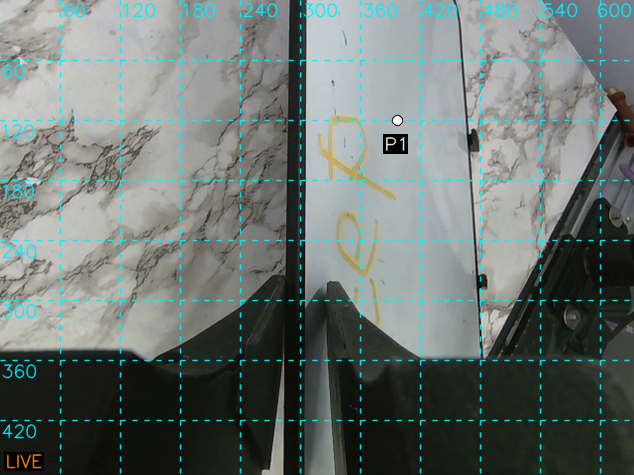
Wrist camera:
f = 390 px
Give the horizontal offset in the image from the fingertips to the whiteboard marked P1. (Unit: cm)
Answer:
right 5.4
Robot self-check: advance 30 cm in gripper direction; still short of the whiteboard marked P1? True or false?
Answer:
false
